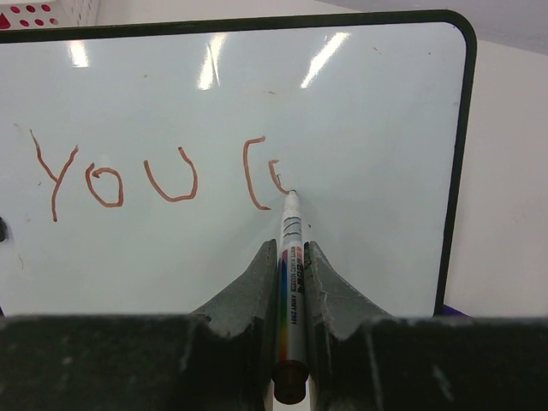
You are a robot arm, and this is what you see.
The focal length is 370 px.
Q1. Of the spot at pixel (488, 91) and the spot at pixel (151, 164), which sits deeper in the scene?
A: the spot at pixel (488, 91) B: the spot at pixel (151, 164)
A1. A

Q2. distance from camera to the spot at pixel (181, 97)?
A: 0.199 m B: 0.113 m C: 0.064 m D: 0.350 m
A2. A

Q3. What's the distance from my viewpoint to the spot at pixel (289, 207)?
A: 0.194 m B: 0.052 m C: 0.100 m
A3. A

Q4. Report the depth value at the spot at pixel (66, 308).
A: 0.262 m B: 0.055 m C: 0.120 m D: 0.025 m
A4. A

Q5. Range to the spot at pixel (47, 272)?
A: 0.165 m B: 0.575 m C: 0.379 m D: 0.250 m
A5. D

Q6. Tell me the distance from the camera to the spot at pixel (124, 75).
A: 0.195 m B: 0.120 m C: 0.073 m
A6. A

